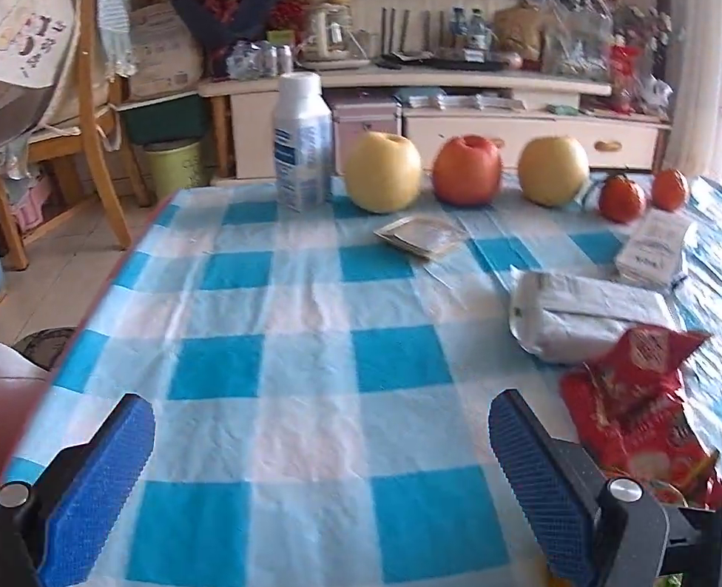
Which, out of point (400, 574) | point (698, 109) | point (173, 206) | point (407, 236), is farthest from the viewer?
point (698, 109)

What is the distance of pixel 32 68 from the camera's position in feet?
2.731

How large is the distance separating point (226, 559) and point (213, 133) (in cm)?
149.9

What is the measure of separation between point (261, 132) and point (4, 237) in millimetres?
984

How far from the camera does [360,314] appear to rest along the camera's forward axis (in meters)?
0.314

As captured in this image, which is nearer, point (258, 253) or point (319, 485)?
point (319, 485)

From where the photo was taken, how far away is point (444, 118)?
1393mm

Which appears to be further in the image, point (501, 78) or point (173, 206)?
point (501, 78)

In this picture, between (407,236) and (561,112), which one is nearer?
(407,236)

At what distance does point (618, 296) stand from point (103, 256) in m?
1.438

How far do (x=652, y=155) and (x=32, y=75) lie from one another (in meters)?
2.201

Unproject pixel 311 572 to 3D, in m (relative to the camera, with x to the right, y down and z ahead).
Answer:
(-0.019, 0.117, 0.165)

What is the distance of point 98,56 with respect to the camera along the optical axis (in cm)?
99.6

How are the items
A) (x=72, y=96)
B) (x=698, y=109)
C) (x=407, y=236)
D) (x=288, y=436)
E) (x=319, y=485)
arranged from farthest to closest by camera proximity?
(x=698, y=109)
(x=72, y=96)
(x=407, y=236)
(x=288, y=436)
(x=319, y=485)

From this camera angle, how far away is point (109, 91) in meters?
1.308

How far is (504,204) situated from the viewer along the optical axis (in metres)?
0.466

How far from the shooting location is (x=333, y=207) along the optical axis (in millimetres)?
460

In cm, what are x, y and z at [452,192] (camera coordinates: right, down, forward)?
(9.3, -10.1, 44.6)

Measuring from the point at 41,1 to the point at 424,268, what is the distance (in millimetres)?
1162

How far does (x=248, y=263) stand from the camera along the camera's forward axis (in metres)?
0.369

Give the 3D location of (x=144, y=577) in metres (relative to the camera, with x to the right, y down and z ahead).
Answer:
(-0.091, 0.125, 0.153)

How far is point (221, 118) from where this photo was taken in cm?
133.9

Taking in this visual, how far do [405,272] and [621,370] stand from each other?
186 mm
